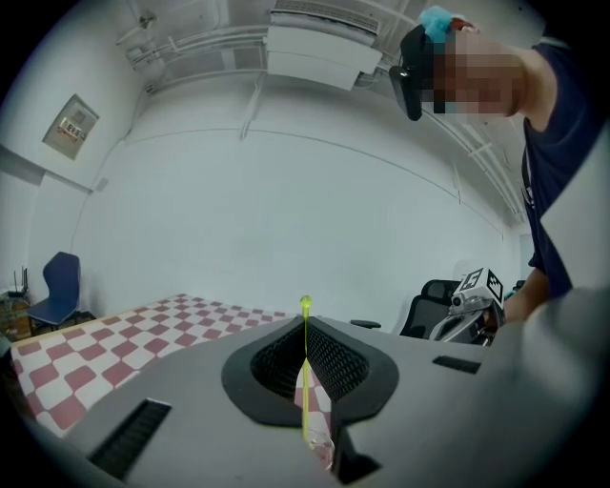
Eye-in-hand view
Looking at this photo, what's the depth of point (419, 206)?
1130 mm
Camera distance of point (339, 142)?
1085 mm
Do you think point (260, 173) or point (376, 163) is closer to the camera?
point (260, 173)
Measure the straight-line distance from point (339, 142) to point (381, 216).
740 mm
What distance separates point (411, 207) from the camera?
1111 mm
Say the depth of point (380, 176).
1097 mm
